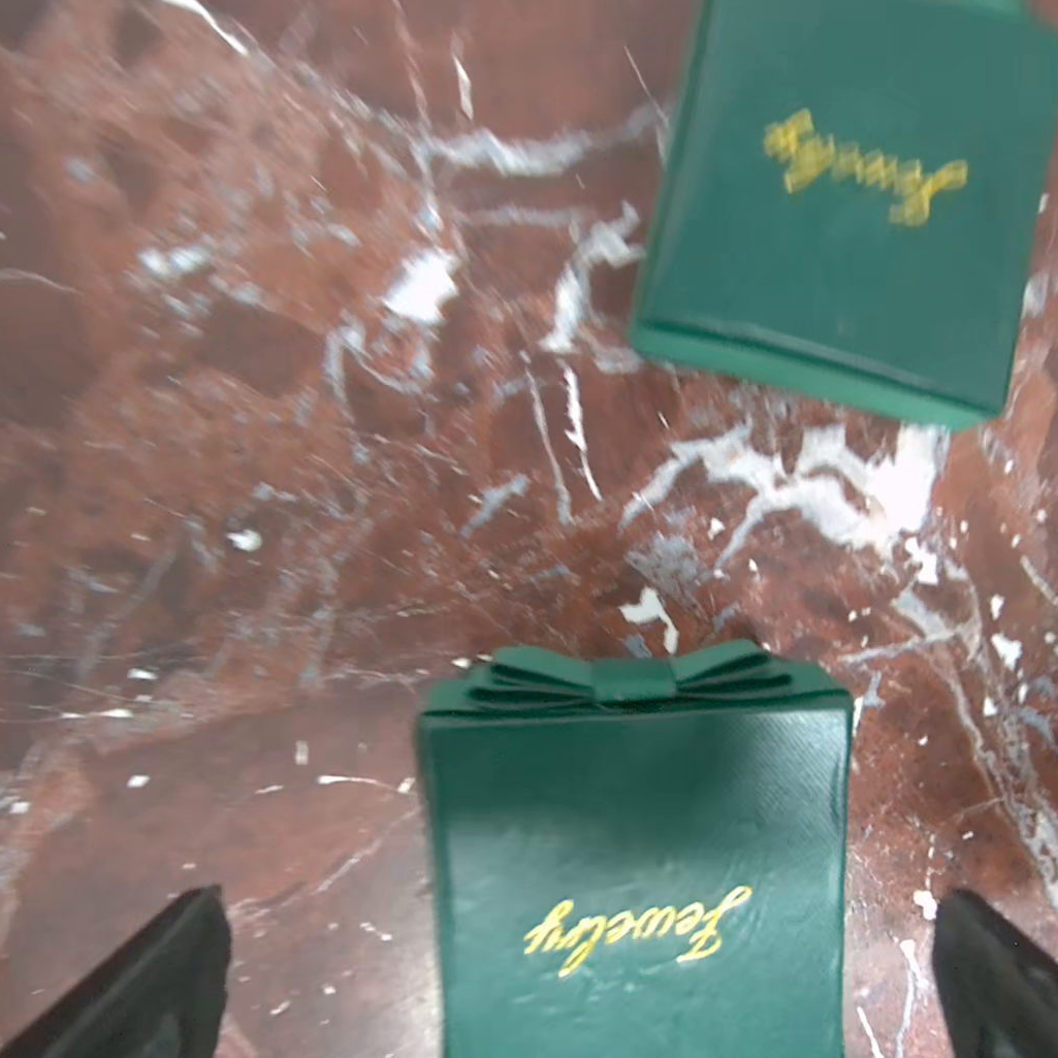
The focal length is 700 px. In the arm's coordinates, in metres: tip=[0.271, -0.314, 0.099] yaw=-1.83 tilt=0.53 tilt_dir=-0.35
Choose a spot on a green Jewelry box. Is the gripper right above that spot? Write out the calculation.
Green Jewelry box: at (634, 793)
Spot straight below the gripper: (573, 833)
Offset right in the picture ≈ 0.012 m
Offset up in the picture ≈ 0.007 m
Picture right, in the arm's axes = (cos(yaw), sin(yaw)) = (cos(-1.83), sin(-1.83)) = (-0.256, -0.967)
Picture up, in the arm's axes = (-sin(yaw), cos(yaw)) = (0.967, -0.256)
Move = offset right * picture right + offset up * picture up = 0.012 * (-0.256, -0.967) + 0.007 * (0.967, -0.256) = (0.004, -0.013) m
Goal = tip + move = (0.271, -0.314) + (0.004, -0.013) = (0.275, -0.327) m
Distance to move = sqrt(0.004^2 + (-0.013)^2) = 0.014 m
Lined up (within 0.02 m)? 0.014 < 0.02, so yes
